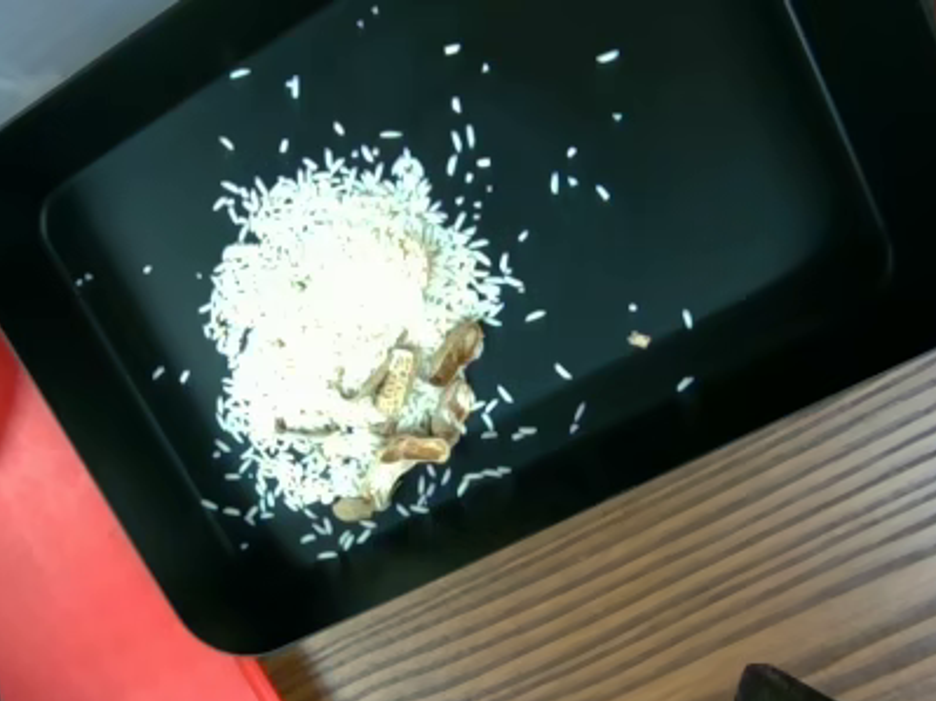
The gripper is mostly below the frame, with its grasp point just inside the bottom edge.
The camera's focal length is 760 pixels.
range to the black tray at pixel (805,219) from gripper tips (centimeters) = 22.5
